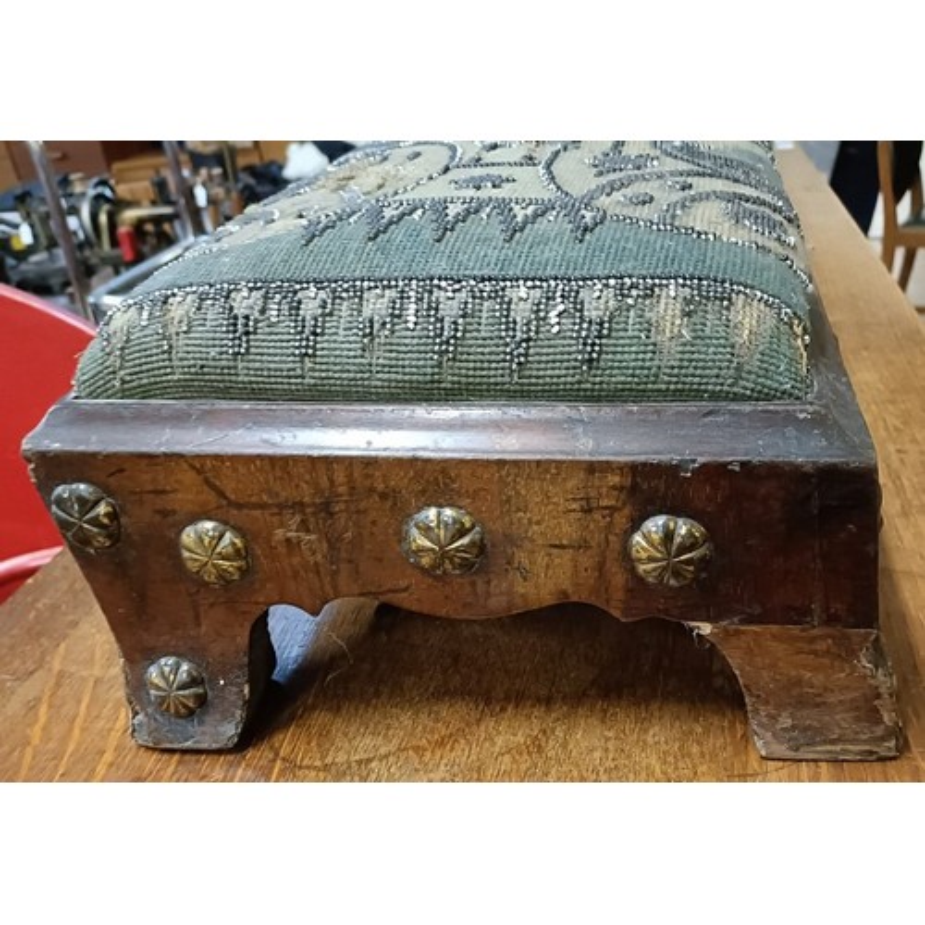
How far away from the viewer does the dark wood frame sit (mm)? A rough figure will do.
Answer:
The dark wood frame sits about 538 mm away.
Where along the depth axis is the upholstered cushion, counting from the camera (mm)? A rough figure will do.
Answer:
That's 539 mm.
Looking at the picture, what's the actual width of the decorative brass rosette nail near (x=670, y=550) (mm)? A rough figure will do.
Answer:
26 mm wide.
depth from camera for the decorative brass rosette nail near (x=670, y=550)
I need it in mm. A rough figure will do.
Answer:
It's 529 mm away.
